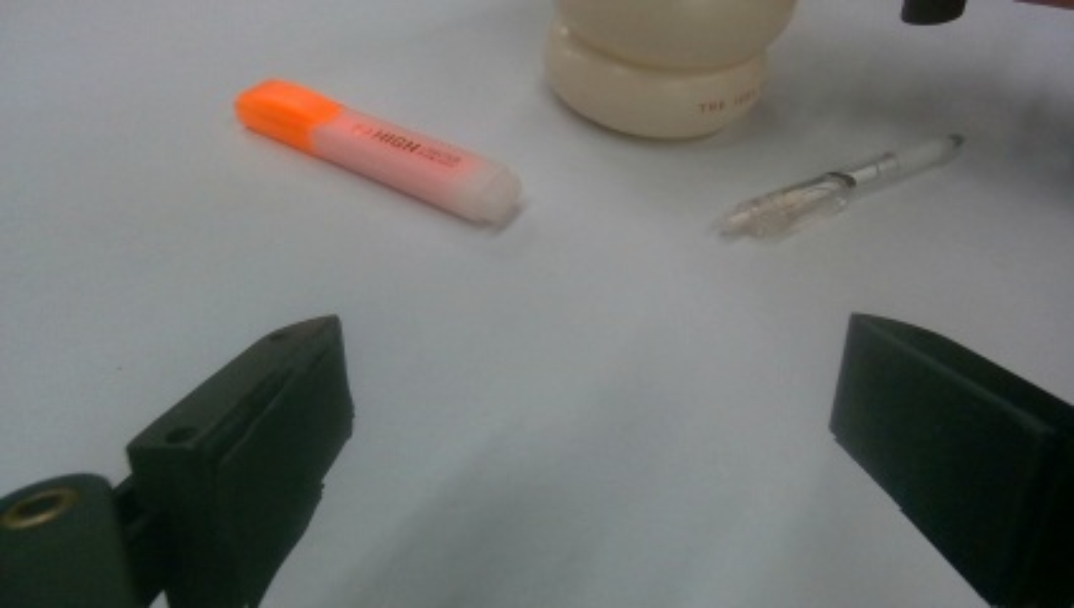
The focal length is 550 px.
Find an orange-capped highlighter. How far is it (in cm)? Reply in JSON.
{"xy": [431, 171], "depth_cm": 19.5}
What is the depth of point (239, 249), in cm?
18.2
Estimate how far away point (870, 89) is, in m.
0.293
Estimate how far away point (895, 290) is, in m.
0.194
